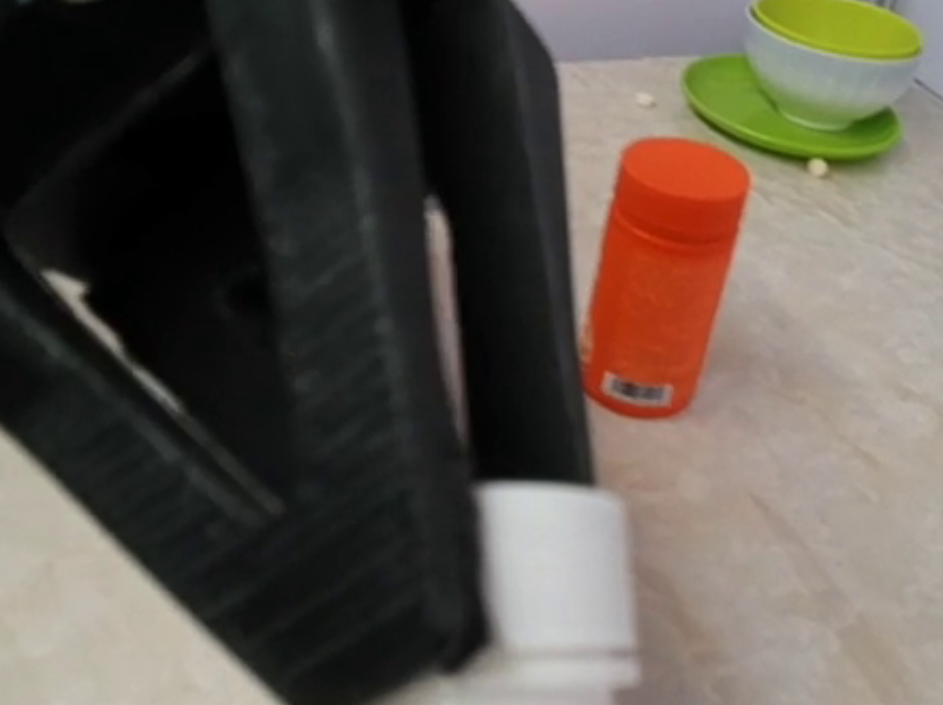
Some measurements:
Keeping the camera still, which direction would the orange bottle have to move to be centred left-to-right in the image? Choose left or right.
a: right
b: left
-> b
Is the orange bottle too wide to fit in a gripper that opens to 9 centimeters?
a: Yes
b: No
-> b
